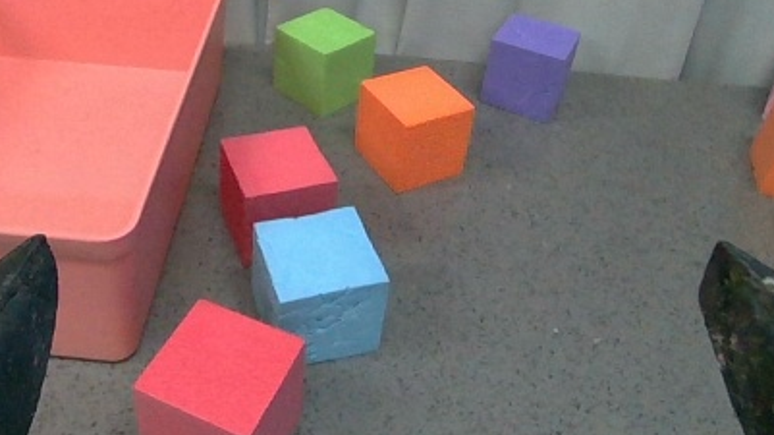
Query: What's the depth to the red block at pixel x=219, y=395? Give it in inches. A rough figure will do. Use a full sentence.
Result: Measured from the camera, the red block at pixel x=219, y=395 is 13 in away.
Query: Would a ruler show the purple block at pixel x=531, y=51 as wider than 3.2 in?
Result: no
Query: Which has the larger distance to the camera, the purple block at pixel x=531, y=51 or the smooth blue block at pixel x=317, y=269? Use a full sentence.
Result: Seen from the camera, of the purple block at pixel x=531, y=51 and the smooth blue block at pixel x=317, y=269 the further one is the purple block.
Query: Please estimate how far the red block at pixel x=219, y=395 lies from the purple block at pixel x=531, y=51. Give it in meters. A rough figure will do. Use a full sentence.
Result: In the real scene, the red block at pixel x=219, y=395 and the purple block at pixel x=531, y=51 are separated by 0.40 m, point to point.
